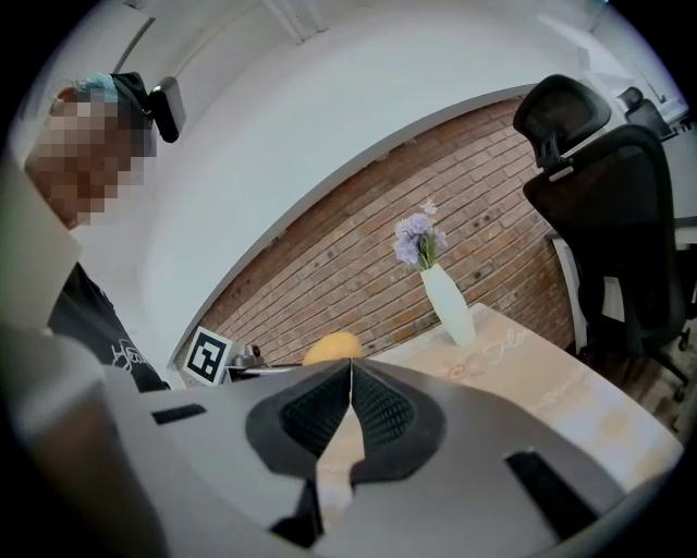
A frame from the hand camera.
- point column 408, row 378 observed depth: 7.8 cm
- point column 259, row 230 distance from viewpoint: 69.3 cm
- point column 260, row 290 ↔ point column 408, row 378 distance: 99.1 cm
